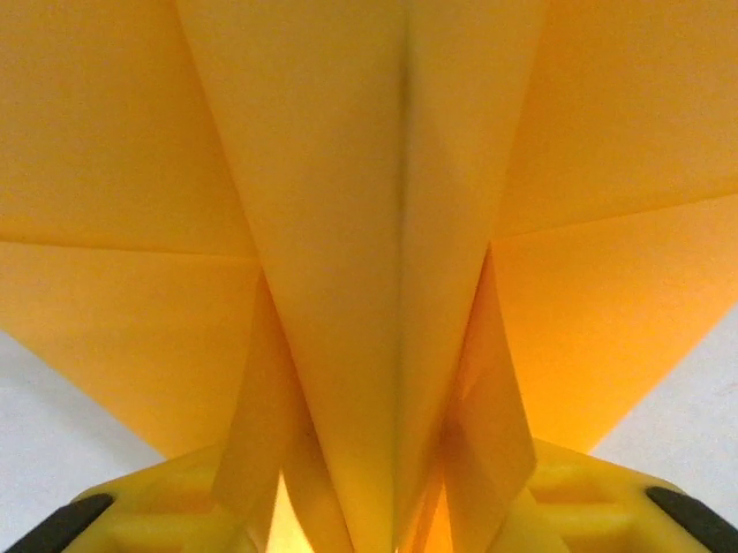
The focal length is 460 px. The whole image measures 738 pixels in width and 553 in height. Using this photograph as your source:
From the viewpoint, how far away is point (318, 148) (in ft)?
0.21

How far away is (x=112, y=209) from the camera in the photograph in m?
0.08

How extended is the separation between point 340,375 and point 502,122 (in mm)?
49

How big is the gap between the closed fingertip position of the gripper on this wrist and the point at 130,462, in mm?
52

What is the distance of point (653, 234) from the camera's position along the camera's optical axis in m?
0.09

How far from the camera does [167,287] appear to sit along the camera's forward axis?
0.288 feet

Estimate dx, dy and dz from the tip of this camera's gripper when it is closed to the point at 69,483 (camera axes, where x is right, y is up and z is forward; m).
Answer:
(-0.065, -0.009, 0.001)

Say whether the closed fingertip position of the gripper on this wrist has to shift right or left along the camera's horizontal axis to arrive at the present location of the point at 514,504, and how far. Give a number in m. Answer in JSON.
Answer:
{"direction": "right", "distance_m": 0.018}

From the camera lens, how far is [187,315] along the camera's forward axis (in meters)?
0.09

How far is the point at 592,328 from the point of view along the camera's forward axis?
0.09 meters

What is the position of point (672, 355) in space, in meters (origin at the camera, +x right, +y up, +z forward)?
(0.064, -0.017, 0.095)

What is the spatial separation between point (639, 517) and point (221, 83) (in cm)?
8.3

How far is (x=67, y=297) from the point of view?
0.09 metres

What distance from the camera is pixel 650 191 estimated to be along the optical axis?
0.09 meters

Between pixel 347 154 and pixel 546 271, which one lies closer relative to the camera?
pixel 347 154

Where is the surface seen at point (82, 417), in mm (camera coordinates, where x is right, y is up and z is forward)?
(-58, -29, 91)

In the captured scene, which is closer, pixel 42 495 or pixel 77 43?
pixel 77 43

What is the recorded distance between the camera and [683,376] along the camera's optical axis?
9.7 cm

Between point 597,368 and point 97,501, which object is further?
point 597,368

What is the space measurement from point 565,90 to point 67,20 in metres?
0.08

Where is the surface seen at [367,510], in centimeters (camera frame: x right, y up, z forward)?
(0.0, -4.5, 8.6)

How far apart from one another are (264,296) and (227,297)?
1.2 centimetres

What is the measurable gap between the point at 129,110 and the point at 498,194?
6.4 cm

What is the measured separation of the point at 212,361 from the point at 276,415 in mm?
21
